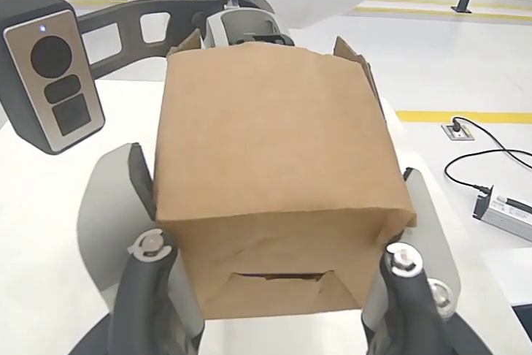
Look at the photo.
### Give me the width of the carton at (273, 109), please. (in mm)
Around 75mm across.

